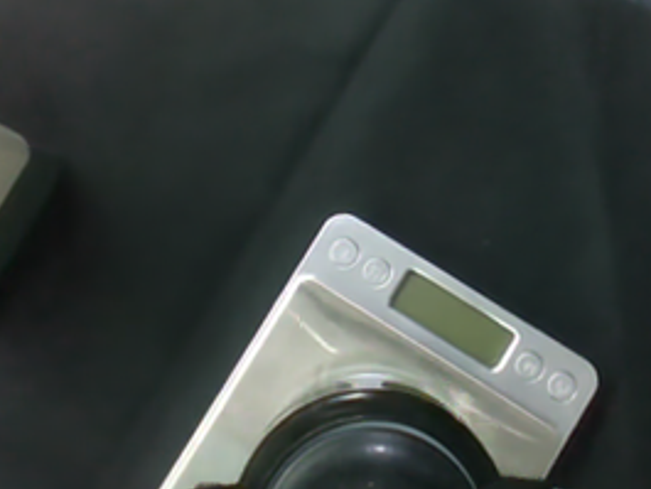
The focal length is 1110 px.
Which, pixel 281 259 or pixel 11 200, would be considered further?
pixel 281 259

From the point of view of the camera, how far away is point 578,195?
1.234ft

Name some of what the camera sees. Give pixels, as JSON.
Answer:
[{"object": "black lid", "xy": [377, 458]}]

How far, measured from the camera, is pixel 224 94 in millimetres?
381

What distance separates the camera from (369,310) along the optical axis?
0.367 metres

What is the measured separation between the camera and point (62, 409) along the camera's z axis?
0.378 metres

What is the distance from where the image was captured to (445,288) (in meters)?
0.367

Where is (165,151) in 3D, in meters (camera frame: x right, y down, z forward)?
(-0.054, -0.032, 0.381)

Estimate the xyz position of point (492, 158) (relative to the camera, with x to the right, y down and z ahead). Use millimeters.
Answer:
(57, -30, 378)

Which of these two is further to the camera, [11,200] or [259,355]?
[259,355]

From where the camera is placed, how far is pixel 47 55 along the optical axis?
1.256ft

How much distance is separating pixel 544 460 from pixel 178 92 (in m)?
0.174

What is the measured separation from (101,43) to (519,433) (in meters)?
0.193

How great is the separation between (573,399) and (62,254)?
0.177 meters

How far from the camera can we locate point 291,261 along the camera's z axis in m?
0.378

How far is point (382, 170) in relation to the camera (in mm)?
379

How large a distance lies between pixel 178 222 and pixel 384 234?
0.071 meters
